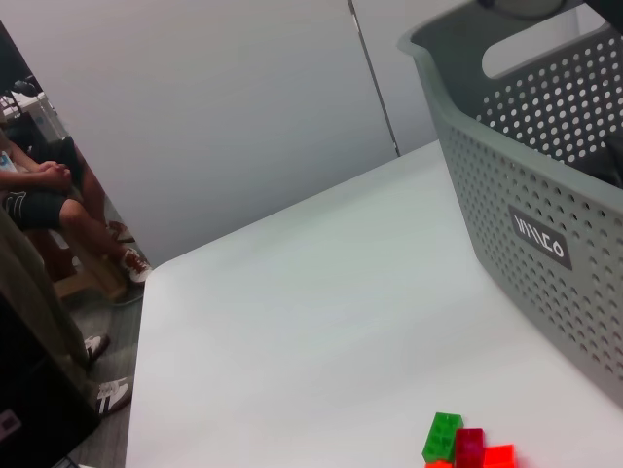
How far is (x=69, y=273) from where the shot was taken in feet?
7.941

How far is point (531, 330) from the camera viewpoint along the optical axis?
0.416 m

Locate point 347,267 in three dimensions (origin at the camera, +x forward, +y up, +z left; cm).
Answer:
(57.0, -2.9, -2.9)

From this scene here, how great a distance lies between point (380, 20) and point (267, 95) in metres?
0.177

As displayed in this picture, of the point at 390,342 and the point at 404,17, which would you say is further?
the point at 404,17

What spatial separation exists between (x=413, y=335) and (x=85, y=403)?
432 millimetres

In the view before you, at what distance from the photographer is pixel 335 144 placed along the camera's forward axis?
84.4 cm

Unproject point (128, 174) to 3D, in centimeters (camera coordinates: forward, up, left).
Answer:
(84.9, 9.2, 27.1)

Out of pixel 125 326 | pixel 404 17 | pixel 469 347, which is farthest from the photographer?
pixel 125 326

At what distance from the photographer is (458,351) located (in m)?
0.424

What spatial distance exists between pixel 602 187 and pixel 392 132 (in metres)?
0.611

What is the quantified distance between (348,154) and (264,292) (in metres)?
0.332

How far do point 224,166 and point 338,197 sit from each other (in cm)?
22.1

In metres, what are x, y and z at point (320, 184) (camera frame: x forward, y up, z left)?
(0.873, 0.079, -0.005)

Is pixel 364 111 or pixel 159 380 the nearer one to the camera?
pixel 159 380

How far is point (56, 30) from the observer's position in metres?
0.756

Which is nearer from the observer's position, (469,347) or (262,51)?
(469,347)

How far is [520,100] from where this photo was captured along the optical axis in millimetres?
478

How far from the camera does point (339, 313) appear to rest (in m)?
0.513

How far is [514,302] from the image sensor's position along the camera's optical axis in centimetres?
42.9

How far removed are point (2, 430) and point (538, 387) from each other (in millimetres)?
547

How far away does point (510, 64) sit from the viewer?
79.1 centimetres

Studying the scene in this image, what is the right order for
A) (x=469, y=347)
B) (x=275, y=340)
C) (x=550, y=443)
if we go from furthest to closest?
1. (x=275, y=340)
2. (x=469, y=347)
3. (x=550, y=443)
